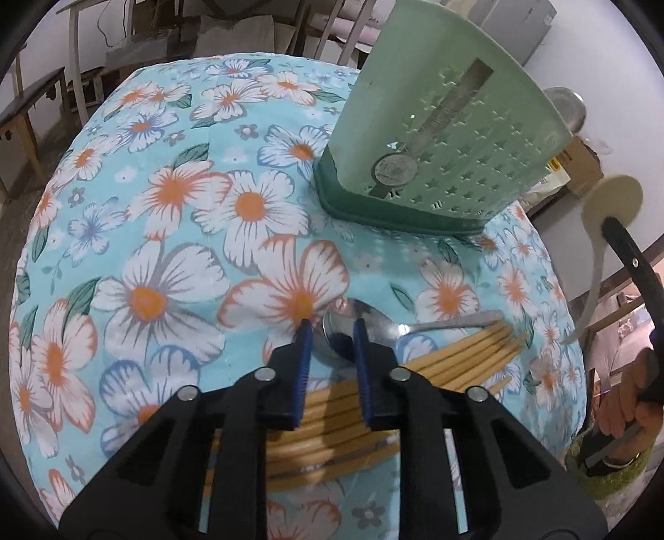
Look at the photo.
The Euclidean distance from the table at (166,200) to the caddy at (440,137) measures 15.5 cm.
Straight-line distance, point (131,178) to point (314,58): 152.1 cm.
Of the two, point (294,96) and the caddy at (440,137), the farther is point (294,96).
